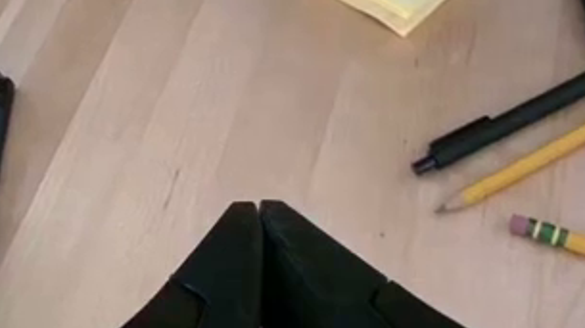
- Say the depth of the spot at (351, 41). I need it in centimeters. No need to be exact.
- 34 centimeters, roughly.
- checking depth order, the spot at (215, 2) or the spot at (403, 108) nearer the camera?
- That's the spot at (403, 108).
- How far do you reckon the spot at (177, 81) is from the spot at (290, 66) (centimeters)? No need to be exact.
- My estimate is 6 centimeters.
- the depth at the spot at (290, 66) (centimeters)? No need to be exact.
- About 33 centimeters.
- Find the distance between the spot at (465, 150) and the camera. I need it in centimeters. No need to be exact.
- Approximately 29 centimeters.
